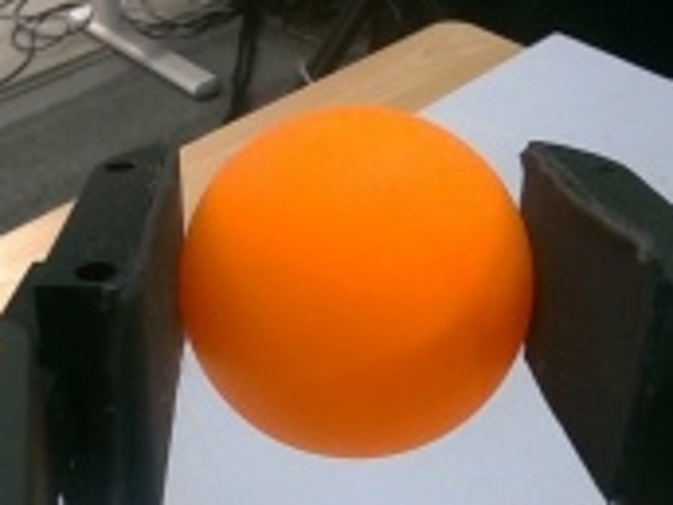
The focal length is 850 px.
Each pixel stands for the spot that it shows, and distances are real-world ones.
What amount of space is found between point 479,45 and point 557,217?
2.057ft

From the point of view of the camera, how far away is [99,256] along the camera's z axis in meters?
0.083

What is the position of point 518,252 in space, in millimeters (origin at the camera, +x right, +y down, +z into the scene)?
(22, 0, 105)

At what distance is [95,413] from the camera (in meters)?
0.081

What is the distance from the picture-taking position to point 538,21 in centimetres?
159.9

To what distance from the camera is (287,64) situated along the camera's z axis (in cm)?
202.9

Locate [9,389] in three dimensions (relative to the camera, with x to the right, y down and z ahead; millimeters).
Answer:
(-27, 11, 69)

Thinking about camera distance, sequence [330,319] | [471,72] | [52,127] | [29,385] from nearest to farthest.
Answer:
1. [29,385]
2. [330,319]
3. [471,72]
4. [52,127]

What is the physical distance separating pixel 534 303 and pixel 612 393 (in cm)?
2.2

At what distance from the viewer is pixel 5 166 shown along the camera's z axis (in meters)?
1.694

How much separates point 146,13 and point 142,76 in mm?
291

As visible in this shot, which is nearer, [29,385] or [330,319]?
[29,385]

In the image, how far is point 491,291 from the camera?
0.101 meters

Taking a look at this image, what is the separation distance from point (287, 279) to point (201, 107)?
1846mm

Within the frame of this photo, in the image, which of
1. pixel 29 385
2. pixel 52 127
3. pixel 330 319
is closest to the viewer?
pixel 29 385

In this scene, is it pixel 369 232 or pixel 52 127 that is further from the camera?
pixel 52 127

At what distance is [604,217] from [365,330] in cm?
2.8

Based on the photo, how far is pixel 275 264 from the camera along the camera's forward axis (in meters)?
0.097

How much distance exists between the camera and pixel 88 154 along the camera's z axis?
1.734 m

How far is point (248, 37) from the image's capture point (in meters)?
2.068

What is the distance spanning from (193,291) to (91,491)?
0.029 meters

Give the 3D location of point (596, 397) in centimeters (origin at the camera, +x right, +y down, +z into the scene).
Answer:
(2.8, 1.6, 9.2)

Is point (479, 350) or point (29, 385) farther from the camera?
point (479, 350)
